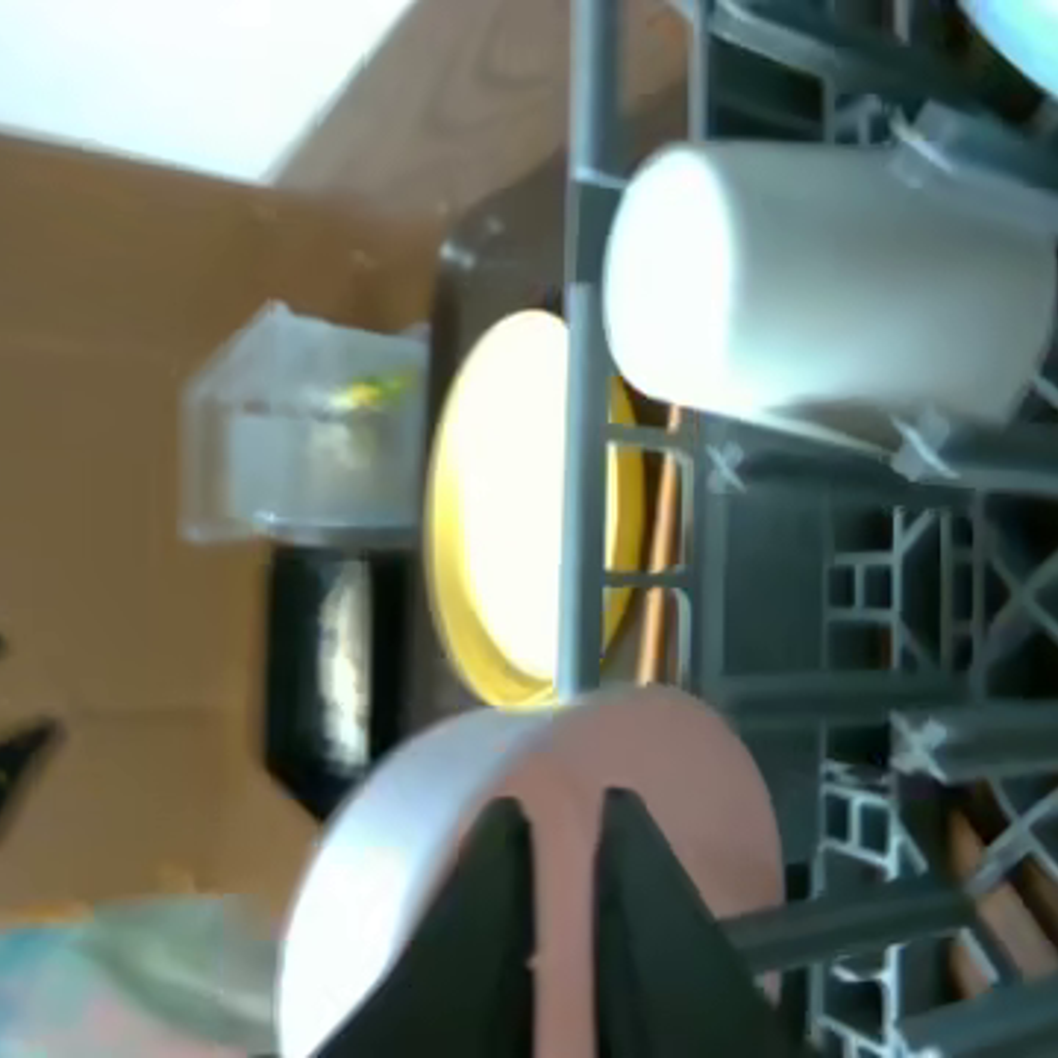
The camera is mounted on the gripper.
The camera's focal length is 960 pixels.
Question: What would you say the width of the white cup located at column 824, row 307 is (cm)?
Answer: 6.4 centimetres.

Question: Next: the white cup located at column 824, row 307 or the yellow plate, which is closer to the camera?
Answer: The white cup.

Question: how far apart the yellow plate located at column 498, row 459 and the white cup located at column 824, row 307
[cm]
Answer: 30.5 centimetres.

